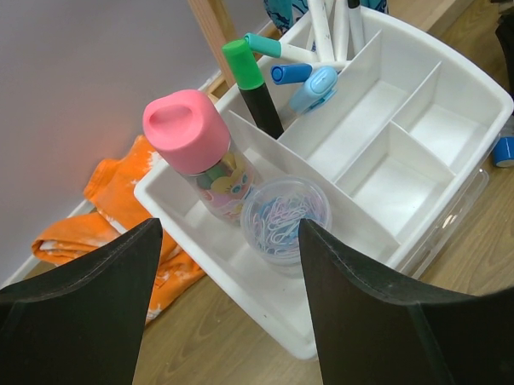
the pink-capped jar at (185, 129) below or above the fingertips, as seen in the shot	Above.
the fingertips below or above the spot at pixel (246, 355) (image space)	Above.
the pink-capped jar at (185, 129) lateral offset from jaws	Left: 25 mm.
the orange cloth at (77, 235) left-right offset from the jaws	Left: 242 mm.
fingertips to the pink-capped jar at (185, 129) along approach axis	56 mm.
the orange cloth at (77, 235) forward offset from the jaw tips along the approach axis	179 mm.
